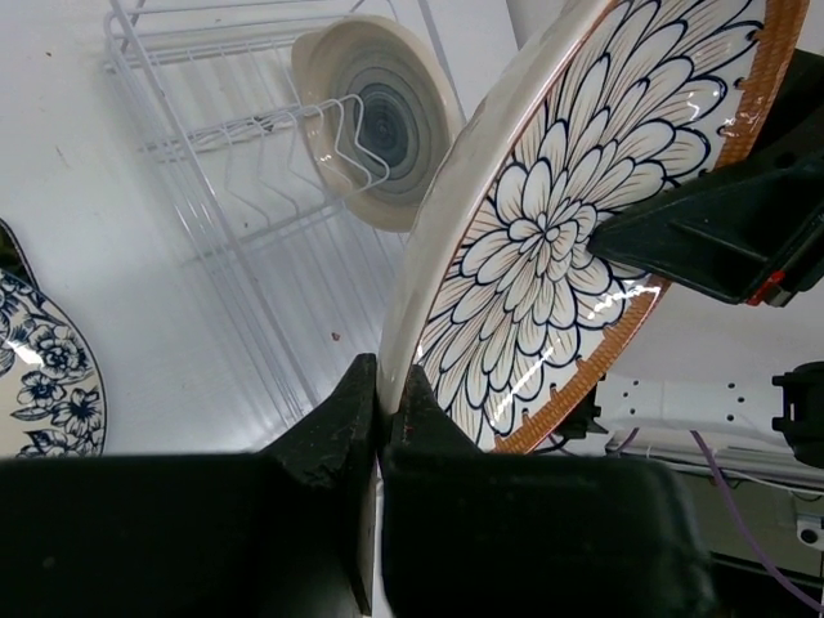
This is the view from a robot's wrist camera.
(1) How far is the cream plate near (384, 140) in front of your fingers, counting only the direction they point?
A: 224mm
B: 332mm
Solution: B
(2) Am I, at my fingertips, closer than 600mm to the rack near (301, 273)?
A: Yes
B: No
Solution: A
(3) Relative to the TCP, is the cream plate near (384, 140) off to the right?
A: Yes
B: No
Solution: B
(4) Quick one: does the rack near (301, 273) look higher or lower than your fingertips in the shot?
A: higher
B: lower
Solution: A
